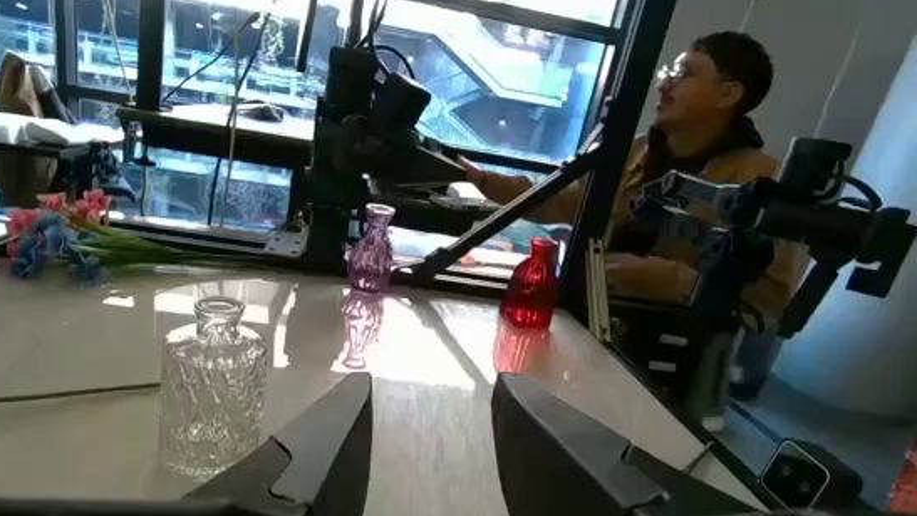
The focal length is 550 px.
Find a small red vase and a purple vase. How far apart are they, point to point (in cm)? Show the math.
Small red vase: pixel (532, 297), depth ≈ 71.2 cm
Purple vase: pixel (371, 260), depth ≈ 67.9 cm
Difference across the image ≈ 21.5 cm
Depth difference = 71.2 − 67.9 = 3.3 cm
Straight-line distance = √(difference across the image² + depth difference²) = √(21.5² + 3.3²) = 21.8 cm
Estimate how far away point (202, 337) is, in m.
0.32
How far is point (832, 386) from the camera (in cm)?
314.0
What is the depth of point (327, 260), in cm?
76.7
